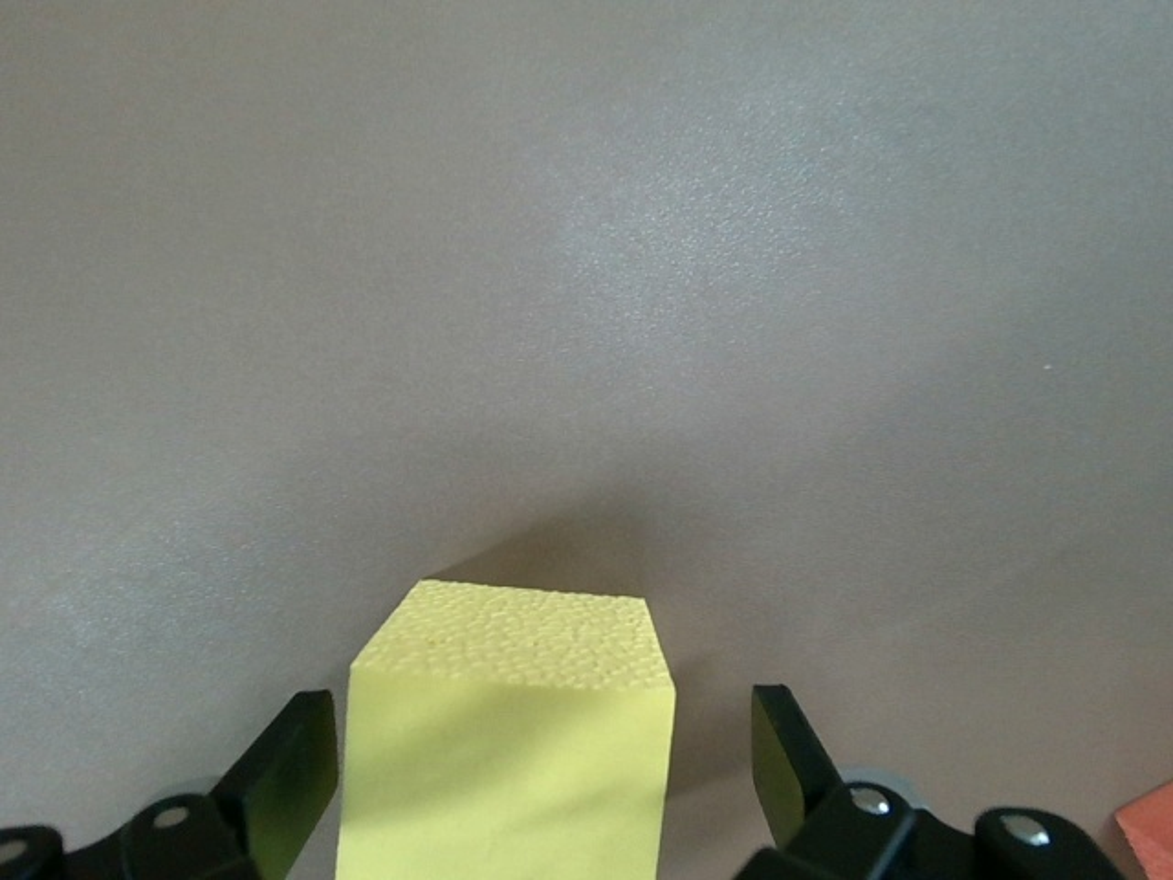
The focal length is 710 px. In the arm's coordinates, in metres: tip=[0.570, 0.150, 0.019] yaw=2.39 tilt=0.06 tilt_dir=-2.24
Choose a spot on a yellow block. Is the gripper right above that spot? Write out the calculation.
Yellow block: pixel (510, 710)
Spot straight below the gripper: (544, 701)
Gap right in the picture ≈ -0.003 m
Gap up in the picture ≈ 0.015 m
Picture right, in the arm's axes = (cos(yaw), sin(yaw)) = (cos(2.39), sin(2.39)) = (-0.731, 0.683)
Picture up, in the arm's axes = (-sin(yaw), cos(yaw)) = (-0.683, -0.731)
Move = gap right · picture right + gap up · picture up = -0.003 · (-0.731, 0.683) + 0.015 · (-0.683, -0.731) = (-0.008, -0.013) m
Target = tip + move = (0.570, 0.150) + (-0.008, -0.013) = (0.562, 0.137) m
Distance to move = √((-0.008)² + (-0.013)²) = 0.015 m
Lined up (within 0.02 m)? 0.015 < 0.02, so yes
